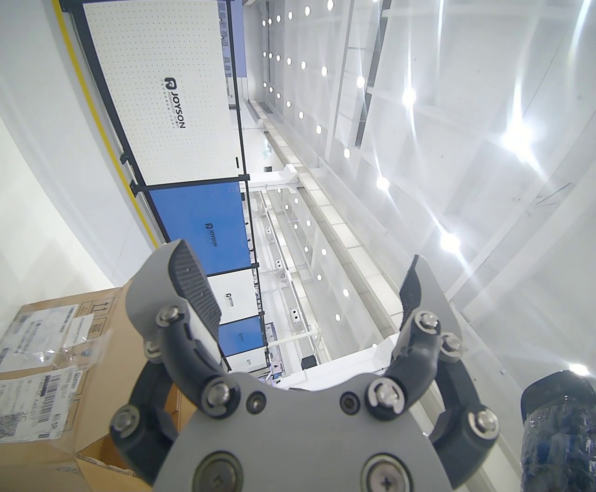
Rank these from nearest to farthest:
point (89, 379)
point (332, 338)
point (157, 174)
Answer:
1. point (89, 379)
2. point (157, 174)
3. point (332, 338)

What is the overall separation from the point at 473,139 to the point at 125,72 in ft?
15.78

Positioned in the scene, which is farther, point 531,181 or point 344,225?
point 344,225

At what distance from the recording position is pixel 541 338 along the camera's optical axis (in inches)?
128.98

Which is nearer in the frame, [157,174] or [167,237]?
[157,174]

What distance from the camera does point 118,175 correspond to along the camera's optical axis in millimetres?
1906

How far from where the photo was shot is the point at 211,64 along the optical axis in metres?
1.77

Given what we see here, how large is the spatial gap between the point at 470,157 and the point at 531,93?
1237 millimetres

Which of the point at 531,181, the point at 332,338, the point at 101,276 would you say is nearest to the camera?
the point at 101,276

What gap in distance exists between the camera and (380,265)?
251.52 inches

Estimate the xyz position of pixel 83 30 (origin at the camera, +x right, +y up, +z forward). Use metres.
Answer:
(-1.591, 1.539, 1.377)

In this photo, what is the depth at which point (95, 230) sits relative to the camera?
4.886 feet

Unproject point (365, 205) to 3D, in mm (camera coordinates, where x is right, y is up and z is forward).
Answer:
(1769, 1181, 6529)

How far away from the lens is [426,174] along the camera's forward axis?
466.5 centimetres

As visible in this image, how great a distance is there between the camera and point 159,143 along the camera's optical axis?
2.02m

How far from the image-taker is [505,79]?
2.99 meters

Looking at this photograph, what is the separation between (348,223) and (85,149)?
251.76 inches

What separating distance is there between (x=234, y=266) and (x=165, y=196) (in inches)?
53.74

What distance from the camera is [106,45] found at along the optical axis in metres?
1.48

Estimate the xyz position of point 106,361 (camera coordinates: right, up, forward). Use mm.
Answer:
(-241, -140, 255)

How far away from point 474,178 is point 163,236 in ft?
16.55

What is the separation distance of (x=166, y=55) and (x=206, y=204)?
137.6 centimetres

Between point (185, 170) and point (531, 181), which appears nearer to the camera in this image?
point (185, 170)
